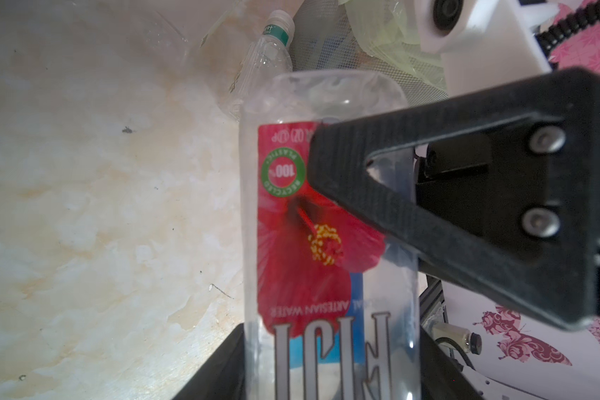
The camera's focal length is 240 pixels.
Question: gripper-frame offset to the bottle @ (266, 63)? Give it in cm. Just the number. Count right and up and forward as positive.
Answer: -7.3, 10.0, 29.2

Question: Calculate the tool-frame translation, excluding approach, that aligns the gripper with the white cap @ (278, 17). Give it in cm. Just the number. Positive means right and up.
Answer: -6.1, 15.3

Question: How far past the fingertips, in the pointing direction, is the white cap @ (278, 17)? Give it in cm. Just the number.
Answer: 34.0

